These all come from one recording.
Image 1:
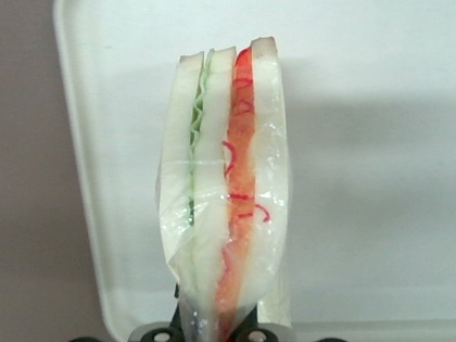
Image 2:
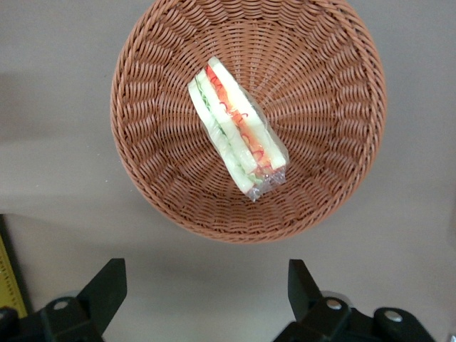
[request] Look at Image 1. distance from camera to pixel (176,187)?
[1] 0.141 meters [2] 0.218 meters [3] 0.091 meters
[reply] [1] 0.141 meters
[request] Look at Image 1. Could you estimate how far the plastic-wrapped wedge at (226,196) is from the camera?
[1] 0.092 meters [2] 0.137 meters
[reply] [2] 0.137 meters
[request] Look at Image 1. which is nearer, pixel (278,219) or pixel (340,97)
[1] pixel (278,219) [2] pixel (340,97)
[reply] [1] pixel (278,219)
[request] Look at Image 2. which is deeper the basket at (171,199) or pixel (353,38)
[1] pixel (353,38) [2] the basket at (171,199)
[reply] [2] the basket at (171,199)
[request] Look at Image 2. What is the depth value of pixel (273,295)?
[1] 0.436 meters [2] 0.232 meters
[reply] [1] 0.436 meters
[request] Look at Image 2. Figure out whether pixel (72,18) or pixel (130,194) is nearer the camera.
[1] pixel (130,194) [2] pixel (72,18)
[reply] [2] pixel (72,18)
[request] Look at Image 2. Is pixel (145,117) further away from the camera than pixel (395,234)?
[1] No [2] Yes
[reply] [1] No
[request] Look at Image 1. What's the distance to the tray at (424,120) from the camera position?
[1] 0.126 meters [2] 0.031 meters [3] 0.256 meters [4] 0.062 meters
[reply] [3] 0.256 meters
